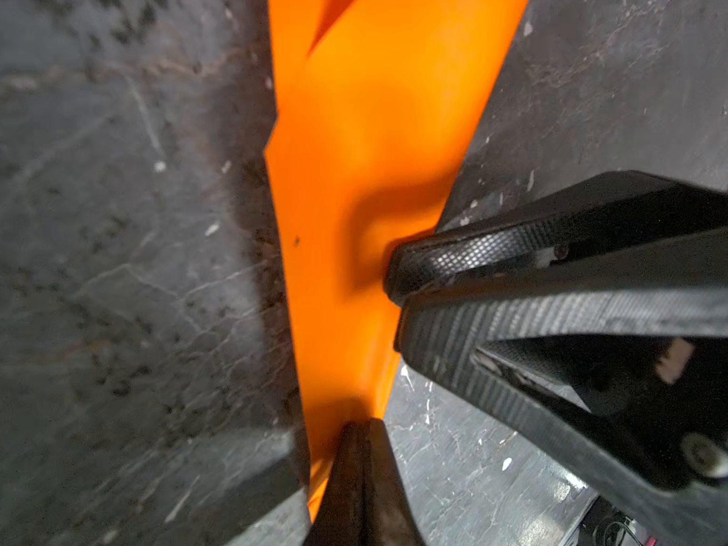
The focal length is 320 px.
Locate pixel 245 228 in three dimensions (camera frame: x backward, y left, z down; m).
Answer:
(-0.066, 0.025, -0.009)

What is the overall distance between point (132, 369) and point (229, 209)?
34 mm

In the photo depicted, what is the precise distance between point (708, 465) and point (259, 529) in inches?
4.08

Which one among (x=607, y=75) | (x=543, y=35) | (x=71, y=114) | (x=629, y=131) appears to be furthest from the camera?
(x=629, y=131)

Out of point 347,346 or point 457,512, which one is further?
point 457,512

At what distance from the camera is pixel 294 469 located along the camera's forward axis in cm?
9.0

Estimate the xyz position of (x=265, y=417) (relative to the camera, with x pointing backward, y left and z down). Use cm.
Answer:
(-8.0, 2.5, 3.3)

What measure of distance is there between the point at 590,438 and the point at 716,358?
0.092 feet

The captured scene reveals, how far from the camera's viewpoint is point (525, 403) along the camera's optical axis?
0.220ft

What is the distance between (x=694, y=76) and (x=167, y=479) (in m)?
0.299

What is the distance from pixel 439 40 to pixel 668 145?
0.639ft

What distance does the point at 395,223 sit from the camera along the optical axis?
82 millimetres

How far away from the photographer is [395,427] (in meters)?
0.110

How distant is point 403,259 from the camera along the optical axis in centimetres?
8.2

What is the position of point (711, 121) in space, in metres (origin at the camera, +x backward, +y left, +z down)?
(-0.214, -0.241, -0.098)

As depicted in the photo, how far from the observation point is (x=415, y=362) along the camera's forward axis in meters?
0.067

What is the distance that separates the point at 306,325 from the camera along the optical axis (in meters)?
0.077

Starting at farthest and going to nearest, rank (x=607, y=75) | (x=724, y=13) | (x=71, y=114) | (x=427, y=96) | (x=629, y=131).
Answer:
(x=724, y=13)
(x=629, y=131)
(x=607, y=75)
(x=427, y=96)
(x=71, y=114)

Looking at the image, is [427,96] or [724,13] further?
[724,13]

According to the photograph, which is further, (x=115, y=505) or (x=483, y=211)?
(x=483, y=211)

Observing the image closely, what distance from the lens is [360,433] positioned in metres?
0.090

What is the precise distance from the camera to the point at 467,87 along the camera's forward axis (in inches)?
3.20

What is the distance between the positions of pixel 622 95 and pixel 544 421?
0.480 ft
